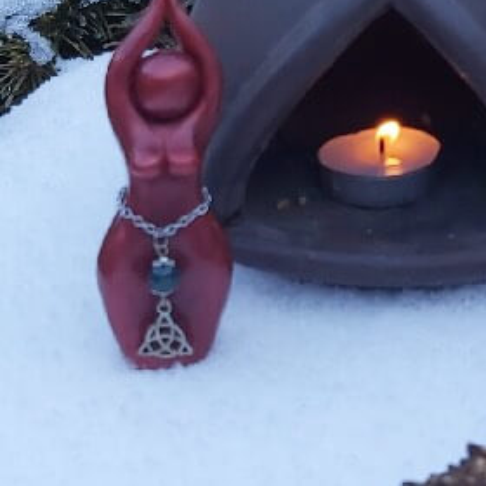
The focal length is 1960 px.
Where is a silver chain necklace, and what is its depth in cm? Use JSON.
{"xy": [164, 278], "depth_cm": 56.8}
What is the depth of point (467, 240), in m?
0.625
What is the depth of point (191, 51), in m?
0.576
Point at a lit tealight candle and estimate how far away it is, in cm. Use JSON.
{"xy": [379, 165], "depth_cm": 65.3}
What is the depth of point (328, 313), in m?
0.616
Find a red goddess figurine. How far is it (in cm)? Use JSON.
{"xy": [164, 193], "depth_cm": 57.2}
